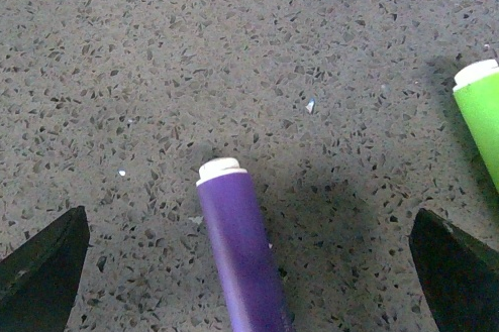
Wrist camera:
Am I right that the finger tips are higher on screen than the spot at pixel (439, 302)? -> yes
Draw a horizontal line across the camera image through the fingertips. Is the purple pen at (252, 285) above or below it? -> below
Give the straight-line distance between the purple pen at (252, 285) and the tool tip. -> 0.7 inches
